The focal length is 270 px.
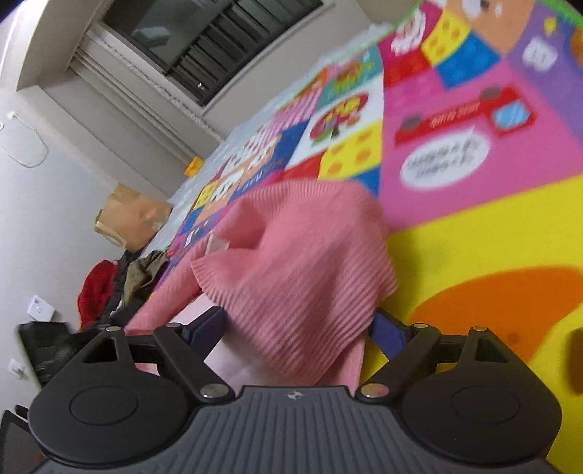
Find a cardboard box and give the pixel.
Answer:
(131, 219)

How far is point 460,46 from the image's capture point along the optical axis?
0.25 metres

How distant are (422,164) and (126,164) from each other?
2.28 metres

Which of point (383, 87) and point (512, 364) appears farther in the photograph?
point (383, 87)

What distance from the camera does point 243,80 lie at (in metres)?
1.85

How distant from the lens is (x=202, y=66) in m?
1.86

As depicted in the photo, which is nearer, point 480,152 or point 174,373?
point 174,373

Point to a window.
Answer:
(208, 40)

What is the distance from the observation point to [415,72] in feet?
1.07

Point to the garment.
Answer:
(299,277)

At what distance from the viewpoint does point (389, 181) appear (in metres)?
0.24

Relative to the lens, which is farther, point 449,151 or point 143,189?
point 143,189

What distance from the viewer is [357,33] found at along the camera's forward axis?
151.9 centimetres

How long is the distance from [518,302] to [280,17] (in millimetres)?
2365

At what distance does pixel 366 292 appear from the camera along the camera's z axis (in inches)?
4.84

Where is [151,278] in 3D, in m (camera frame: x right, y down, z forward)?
(-0.394, 0.082, 0.672)

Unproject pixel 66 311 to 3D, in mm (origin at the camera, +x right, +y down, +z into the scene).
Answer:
(-1318, 368, 1134)

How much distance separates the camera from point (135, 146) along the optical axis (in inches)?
77.85

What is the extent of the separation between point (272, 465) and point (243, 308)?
0.280 ft

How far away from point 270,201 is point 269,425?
144 millimetres
